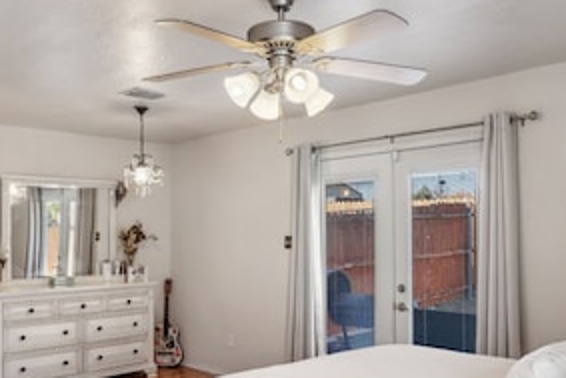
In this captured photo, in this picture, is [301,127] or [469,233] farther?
[301,127]

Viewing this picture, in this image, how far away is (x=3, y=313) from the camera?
4729 mm

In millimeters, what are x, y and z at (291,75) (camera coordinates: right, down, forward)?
(24, -437, 2291)

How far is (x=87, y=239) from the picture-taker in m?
5.80

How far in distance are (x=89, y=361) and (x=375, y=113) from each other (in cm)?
342

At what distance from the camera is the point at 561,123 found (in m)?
3.77

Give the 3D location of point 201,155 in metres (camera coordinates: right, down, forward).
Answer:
(-0.90, -0.35, 6.22)

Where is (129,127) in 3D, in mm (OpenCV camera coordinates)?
(-1494, -585, 5515)

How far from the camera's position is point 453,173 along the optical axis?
170 inches

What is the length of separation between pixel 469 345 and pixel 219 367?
2782mm

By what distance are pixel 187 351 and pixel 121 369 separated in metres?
0.97

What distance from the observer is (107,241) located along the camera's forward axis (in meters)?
5.96

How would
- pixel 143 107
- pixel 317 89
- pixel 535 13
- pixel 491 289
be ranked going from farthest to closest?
pixel 143 107 > pixel 491 289 > pixel 535 13 > pixel 317 89

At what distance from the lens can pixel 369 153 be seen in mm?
4769

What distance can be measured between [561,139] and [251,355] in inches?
132

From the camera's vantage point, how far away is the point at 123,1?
8.50ft

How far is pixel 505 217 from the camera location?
3.84 m

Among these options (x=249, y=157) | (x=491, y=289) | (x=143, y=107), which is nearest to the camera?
(x=491, y=289)

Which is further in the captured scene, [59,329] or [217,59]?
[59,329]

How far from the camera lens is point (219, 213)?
599 centimetres

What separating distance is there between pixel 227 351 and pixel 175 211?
1.73 metres

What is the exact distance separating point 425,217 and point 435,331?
2.80ft
